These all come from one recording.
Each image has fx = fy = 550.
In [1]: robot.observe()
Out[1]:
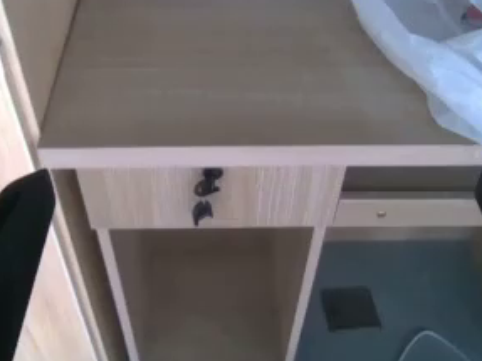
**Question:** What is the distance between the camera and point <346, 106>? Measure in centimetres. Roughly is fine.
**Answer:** approximately 61 cm

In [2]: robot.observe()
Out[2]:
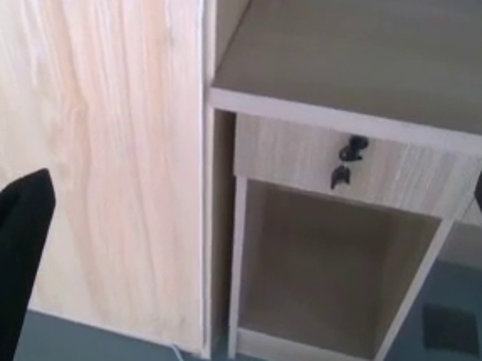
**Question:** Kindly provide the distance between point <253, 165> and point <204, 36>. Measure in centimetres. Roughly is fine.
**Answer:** approximately 18 cm

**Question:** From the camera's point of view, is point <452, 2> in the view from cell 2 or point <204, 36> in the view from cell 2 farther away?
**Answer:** point <452, 2> in the view from cell 2

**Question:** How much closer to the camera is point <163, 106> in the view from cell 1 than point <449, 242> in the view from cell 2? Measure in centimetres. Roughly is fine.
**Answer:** 65 cm

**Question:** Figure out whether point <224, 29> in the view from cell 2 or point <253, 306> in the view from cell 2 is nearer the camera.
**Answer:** point <224, 29> in the view from cell 2

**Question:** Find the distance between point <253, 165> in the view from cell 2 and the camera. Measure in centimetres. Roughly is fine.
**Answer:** approximately 70 cm

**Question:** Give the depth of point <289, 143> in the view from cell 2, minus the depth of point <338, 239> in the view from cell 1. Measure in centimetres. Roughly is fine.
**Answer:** -63 cm

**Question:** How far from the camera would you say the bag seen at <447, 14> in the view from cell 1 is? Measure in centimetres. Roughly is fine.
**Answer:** approximately 67 cm

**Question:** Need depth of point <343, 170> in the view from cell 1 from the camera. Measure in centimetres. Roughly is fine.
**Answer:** approximately 61 cm

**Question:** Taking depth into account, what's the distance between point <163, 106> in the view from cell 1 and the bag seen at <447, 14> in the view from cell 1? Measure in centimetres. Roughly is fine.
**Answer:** approximately 35 cm

